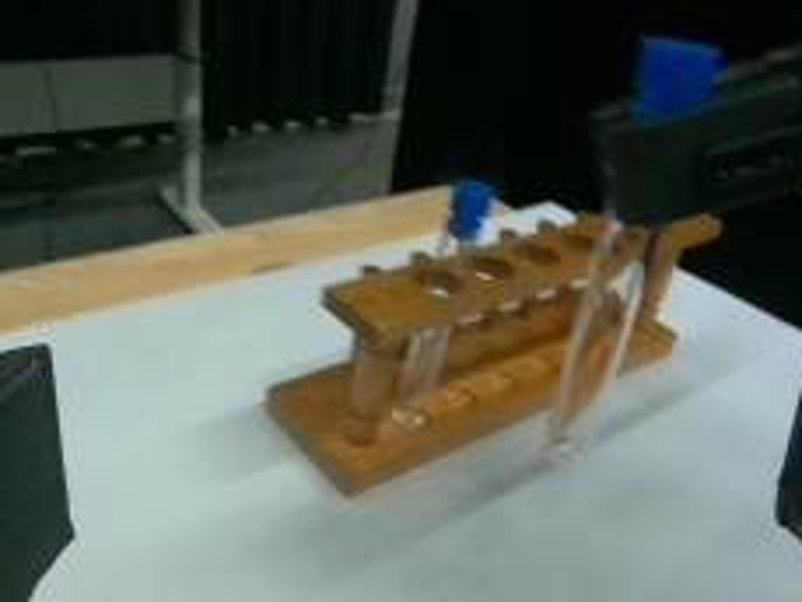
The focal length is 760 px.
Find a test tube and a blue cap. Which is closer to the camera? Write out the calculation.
Test tube: pixel (471, 190), depth ~ 29.4 cm
Blue cap: pixel (677, 61), depth ~ 16.0 cm
Depths: 16.0 < 29.4
Answer: blue cap
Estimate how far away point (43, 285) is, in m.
0.470
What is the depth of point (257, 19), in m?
2.275
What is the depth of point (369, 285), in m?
0.301
